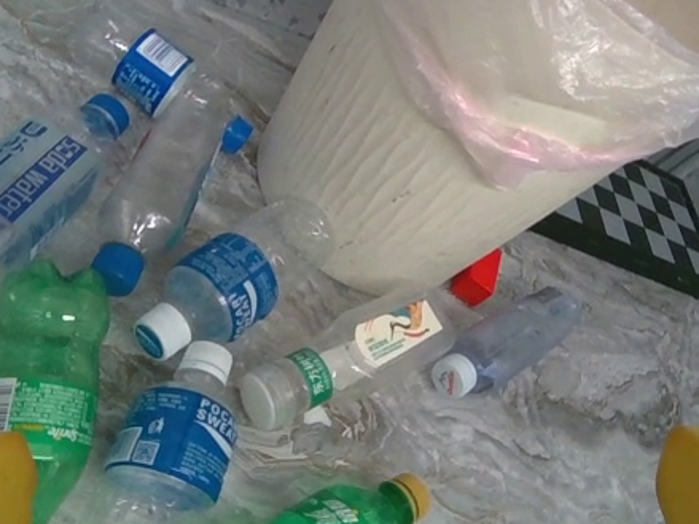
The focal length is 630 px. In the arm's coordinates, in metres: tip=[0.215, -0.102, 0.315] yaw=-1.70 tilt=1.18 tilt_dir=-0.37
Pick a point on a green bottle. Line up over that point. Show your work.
Green bottle: at (40, 357)
Where the gripper would land: below the image
Offset right in the image ≈ -0.037 m
Offset up in the image ≈ 0.116 m
Image right, in the arm's axes = (cos(yaw), sin(yaw)) = (cos(-1.70), sin(-1.70)) = (-0.129, -0.992)
Image up, in the arm's axes = (-sin(yaw), cos(yaw)) = (0.992, -0.129)
Move = offset right × image right + offset up × image up = -0.037 × (-0.129, -0.992) + 0.116 × (0.992, -0.129) = (0.120, 0.022) m
New position = tip + move = (0.215, -0.102) + (0.120, 0.022) = (0.335, -0.080) m
Distance to move = √(0.120² + 0.022²) = 0.122 m
Already lined up (within 0.02 m)? 0.122 ≥ 0.02, so no
